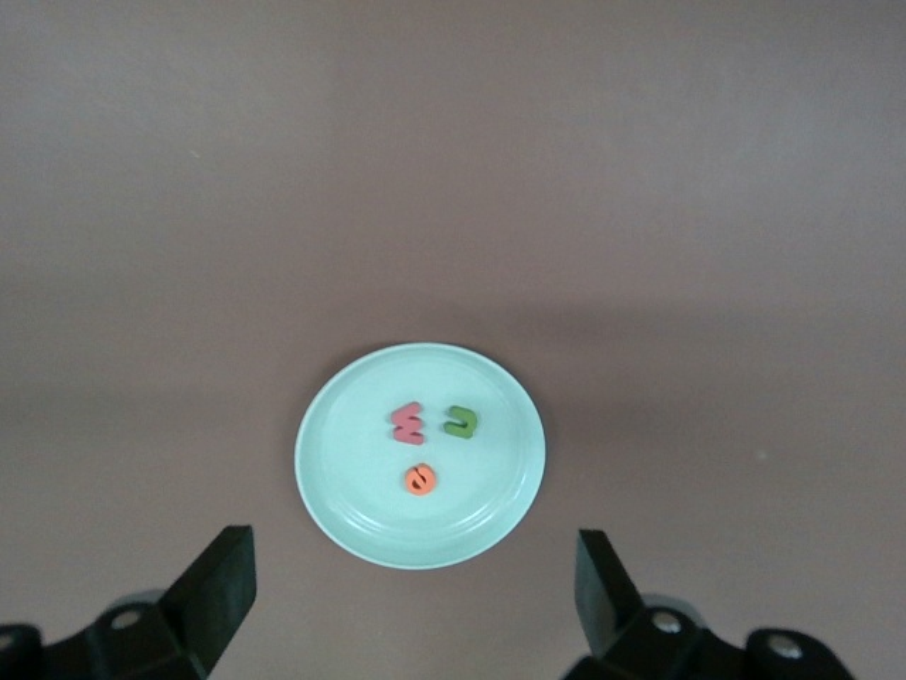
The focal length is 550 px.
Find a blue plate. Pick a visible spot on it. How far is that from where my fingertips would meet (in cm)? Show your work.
Where the fingertips would meet: at (420, 541), depth ≈ 16.4 cm
Blue plate: at (357, 454), depth ≈ 44.4 cm
Ahead = object depth − fingertip depth = 44.4 − 16.4 = 28.0 cm
Right of the fingertips ≈ -6.9 cm
Down from the fingertips ≈ 3.1 cm
Distance = √(ahead² + right² + down²) = √(28.0² + (-6.9)² + 3.1²) = 29.0 cm
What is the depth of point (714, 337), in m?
0.457
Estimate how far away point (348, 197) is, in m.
0.396
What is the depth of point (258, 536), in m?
0.459
